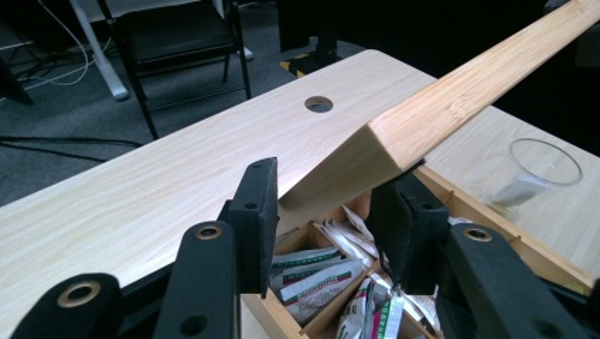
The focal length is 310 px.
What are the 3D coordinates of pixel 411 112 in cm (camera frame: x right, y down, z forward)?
(2.3, -1.2, 6.4)

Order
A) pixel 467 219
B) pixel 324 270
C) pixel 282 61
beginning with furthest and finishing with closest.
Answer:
pixel 282 61, pixel 467 219, pixel 324 270

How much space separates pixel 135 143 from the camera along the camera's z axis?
4.411 feet

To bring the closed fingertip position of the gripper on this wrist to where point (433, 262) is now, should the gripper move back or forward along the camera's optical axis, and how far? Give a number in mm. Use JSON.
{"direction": "back", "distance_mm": 38}

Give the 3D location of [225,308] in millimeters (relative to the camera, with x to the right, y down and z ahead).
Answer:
(-12, 23, 50)

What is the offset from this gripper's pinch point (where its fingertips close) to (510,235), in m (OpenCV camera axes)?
(0.189, 0.055, 0.175)

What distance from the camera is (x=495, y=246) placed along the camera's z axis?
0.210ft

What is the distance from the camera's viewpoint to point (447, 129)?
0.207 ft

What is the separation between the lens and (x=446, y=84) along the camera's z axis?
7.0 cm

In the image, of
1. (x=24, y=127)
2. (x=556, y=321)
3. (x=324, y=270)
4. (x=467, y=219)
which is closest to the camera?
(x=556, y=321)

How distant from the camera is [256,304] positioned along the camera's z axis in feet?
0.84

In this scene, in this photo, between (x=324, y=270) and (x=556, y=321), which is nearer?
(x=556, y=321)

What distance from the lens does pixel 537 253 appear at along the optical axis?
0.906 ft

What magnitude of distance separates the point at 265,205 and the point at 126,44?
1294mm

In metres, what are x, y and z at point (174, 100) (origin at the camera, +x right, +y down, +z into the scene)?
(-0.643, -0.354, 1.574)

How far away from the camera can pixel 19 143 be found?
131.4 cm

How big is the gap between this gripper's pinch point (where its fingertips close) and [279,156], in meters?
0.34

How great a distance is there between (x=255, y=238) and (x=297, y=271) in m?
0.19

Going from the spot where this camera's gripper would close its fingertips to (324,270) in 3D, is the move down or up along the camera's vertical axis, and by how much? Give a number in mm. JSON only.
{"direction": "down", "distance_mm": 71}

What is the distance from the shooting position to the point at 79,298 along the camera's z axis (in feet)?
0.17

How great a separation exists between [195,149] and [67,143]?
1232 mm

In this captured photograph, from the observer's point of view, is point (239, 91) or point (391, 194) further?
point (239, 91)

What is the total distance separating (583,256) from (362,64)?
47.5cm

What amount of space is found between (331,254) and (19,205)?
1.268 feet

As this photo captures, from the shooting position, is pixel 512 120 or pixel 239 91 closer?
pixel 512 120

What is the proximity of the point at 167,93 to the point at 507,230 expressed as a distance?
1655mm

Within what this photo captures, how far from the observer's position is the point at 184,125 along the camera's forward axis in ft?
4.77
